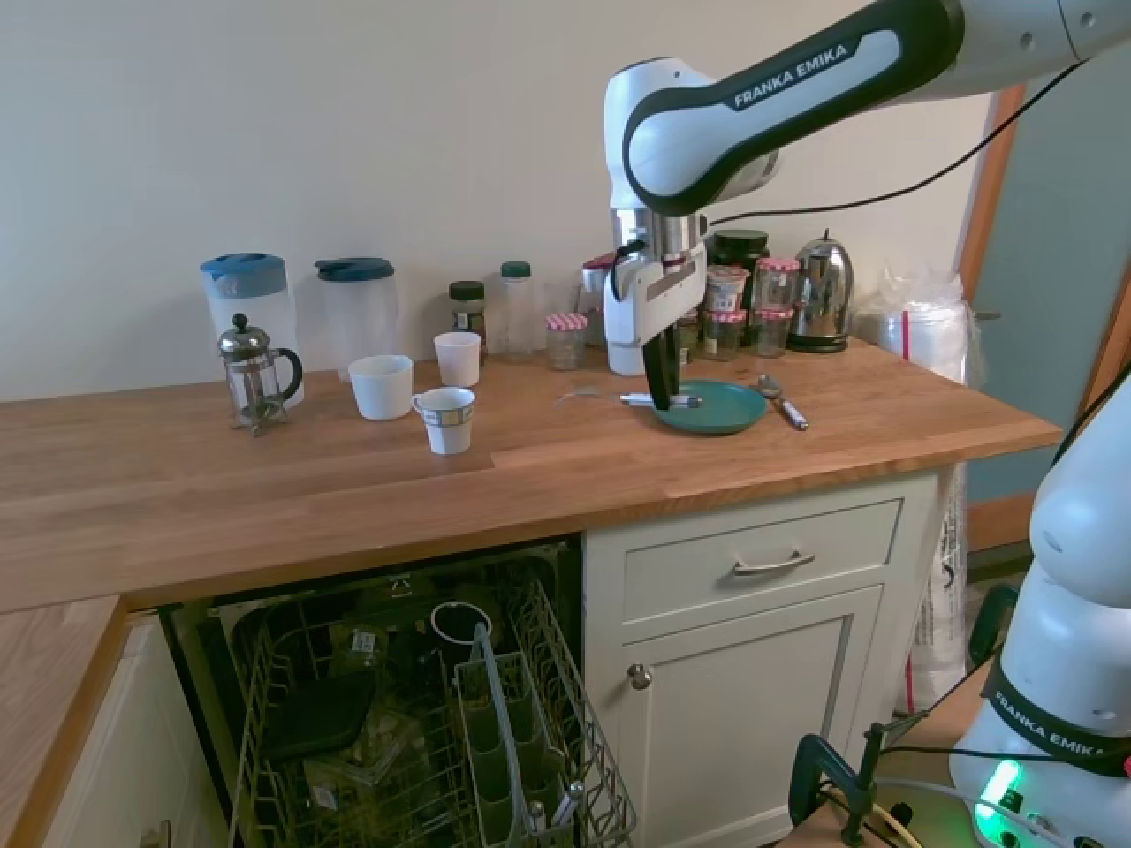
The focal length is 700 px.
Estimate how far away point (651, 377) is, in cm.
78.0
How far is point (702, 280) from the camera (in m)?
0.816
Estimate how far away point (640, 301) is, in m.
0.681
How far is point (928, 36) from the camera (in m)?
0.453
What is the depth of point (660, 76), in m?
0.642
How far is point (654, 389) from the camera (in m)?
0.787
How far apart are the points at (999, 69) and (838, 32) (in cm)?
11.0
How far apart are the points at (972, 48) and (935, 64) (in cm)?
2.5
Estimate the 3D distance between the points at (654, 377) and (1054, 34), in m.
0.438
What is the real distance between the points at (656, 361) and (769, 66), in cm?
32.5
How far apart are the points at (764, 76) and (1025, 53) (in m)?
0.165
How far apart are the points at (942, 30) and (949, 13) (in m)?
0.011
